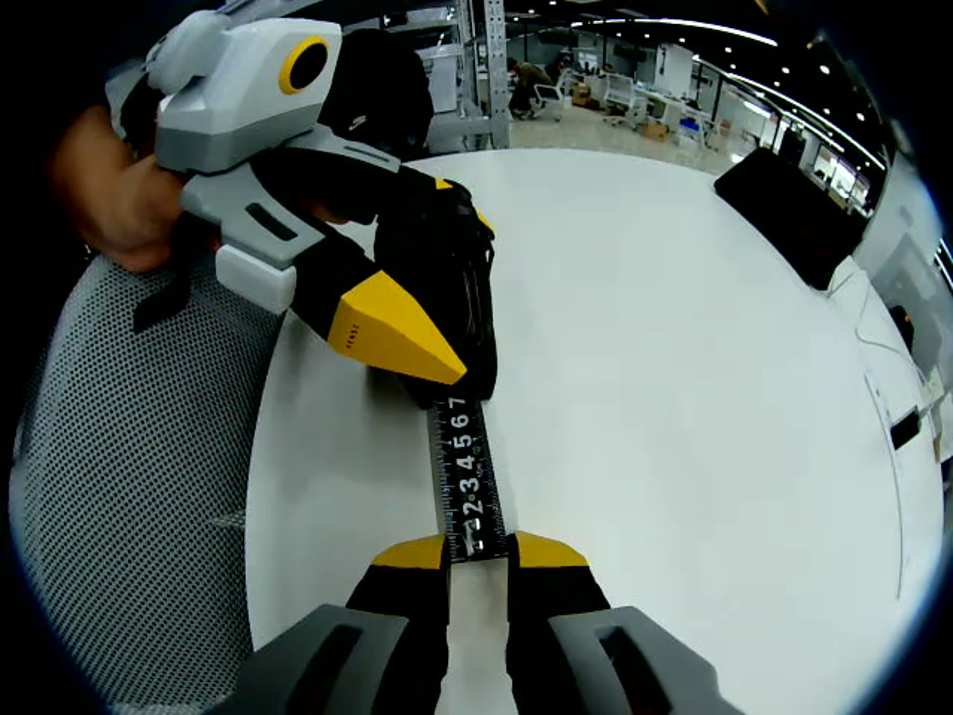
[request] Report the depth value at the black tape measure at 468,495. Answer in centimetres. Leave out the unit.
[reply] 11.4
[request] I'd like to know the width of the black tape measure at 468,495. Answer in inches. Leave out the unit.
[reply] 0.9
